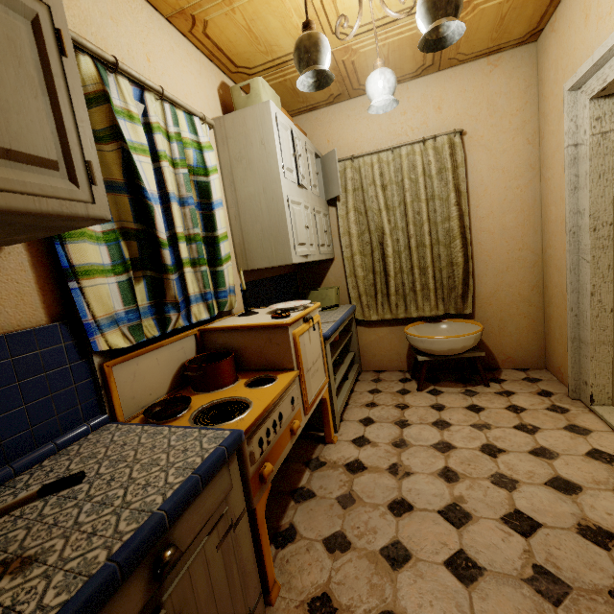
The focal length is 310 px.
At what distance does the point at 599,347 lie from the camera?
7.14 feet

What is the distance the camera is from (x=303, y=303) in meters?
2.14

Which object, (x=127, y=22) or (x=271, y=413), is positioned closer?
(x=271, y=413)

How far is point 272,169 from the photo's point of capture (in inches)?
85.6

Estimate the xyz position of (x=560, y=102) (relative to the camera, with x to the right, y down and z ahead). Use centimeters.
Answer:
(191, -154, 231)

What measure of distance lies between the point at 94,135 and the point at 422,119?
283cm

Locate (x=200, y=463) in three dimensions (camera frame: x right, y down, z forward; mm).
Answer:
(-316, 463, 907)

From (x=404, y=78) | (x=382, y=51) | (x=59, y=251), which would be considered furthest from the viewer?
(x=404, y=78)

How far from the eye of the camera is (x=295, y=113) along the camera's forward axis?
3291 mm

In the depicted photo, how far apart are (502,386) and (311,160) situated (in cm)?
272

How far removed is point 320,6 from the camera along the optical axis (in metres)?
1.94

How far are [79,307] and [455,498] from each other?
2016 mm

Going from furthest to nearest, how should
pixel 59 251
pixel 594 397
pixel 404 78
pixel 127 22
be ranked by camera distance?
pixel 404 78 → pixel 594 397 → pixel 127 22 → pixel 59 251

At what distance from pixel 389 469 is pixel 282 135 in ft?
7.86

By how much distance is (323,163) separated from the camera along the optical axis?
10.5 ft

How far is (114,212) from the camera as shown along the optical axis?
1.42 metres

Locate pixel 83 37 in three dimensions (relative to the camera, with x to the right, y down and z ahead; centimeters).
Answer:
(-91, -109, 125)

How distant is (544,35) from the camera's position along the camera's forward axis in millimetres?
2471

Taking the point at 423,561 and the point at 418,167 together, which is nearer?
the point at 423,561

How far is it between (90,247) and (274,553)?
1617 millimetres

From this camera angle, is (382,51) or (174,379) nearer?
(174,379)

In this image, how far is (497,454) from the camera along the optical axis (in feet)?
6.35

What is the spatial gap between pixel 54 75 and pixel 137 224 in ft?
2.39
